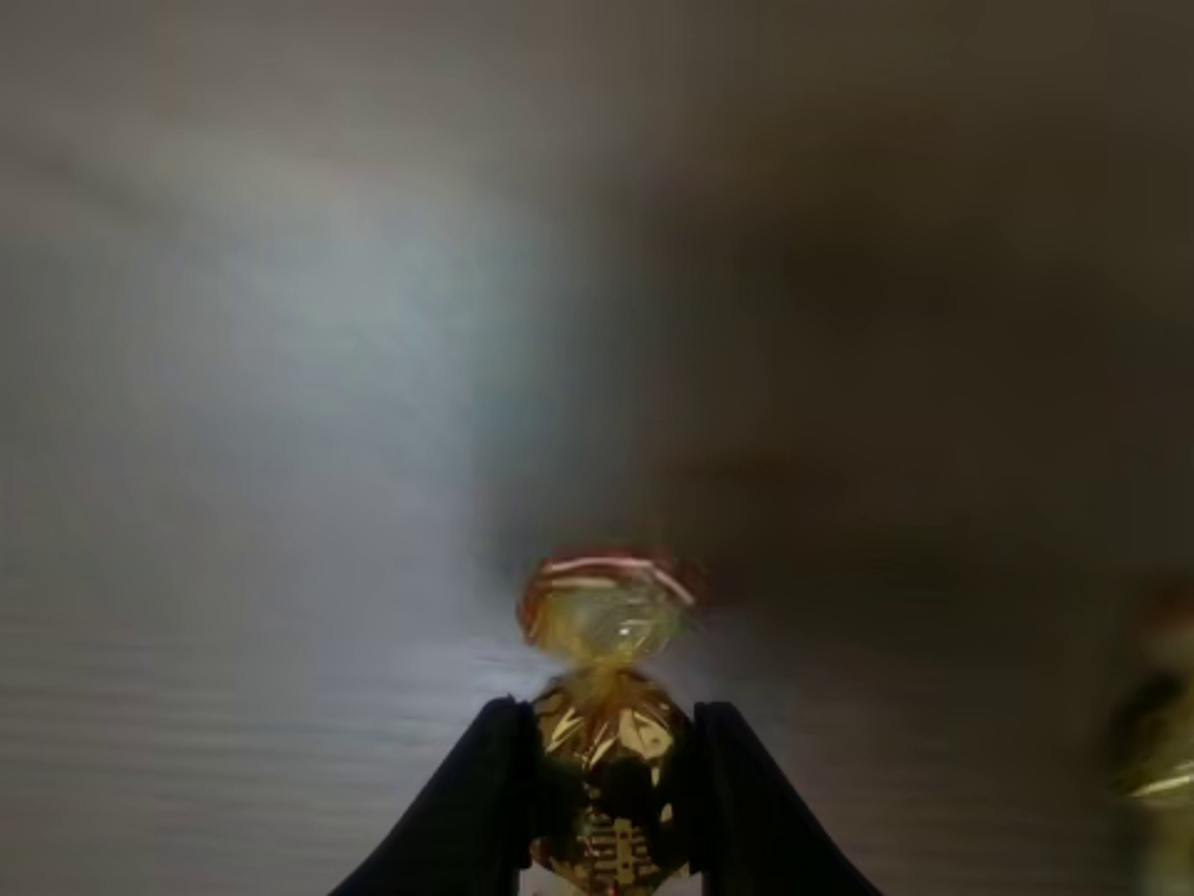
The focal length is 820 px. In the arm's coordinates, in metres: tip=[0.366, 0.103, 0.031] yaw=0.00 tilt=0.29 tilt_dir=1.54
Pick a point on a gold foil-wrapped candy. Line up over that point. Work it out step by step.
Gold foil-wrapped candy: at (608, 606)
Where the gripper would land: (630, 706)
Gap right in the image ≈ -0.003 m
Gap up in the image ≈ 0.016 m
Image right, in the arm's axes = (cos(yaw), sin(yaw)) = (cos(0.00), sin(0.00)) = (1.000, 0.000)
Image up, in the arm's axes = (-sin(yaw), cos(yaw)) = (0.000, 1.000)
Move = gap right × image right + gap up × image up = -0.003 × (1.000, 0.000) + 0.016 × (0.000, 1.000) = (-0.003, 0.016) m
New position = tip + move = (0.366, 0.103) + (-0.003, 0.016) = (0.363, 0.119) m
Distance to move = √((-0.003)² + 0.016²) = 0.016 m
Lined up already (within 0.02 m)? 0.016 < 0.02, so yes
